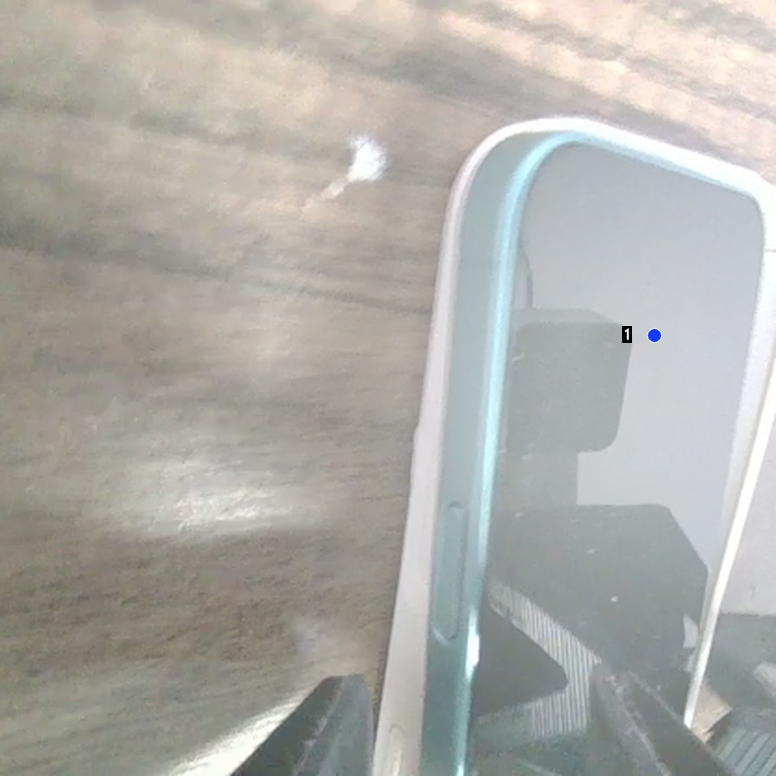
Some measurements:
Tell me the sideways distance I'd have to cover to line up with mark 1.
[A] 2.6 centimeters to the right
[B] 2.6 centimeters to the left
[A] 2.6 centimeters to the right
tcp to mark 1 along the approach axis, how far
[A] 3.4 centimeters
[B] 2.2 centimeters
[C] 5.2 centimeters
[A] 3.4 centimeters
